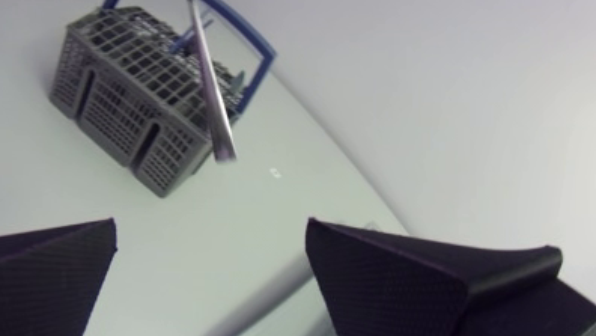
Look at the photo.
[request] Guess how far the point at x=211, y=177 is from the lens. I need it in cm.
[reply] Approximately 47.7 cm.
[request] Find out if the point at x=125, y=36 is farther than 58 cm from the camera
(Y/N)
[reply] N.
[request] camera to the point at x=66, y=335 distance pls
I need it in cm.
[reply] Approximately 6.4 cm.
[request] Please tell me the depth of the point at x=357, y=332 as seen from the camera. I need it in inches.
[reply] Approximately 3.2 in.
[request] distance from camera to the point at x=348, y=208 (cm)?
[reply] Approximately 66.4 cm.
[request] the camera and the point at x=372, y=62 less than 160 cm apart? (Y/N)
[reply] Y.
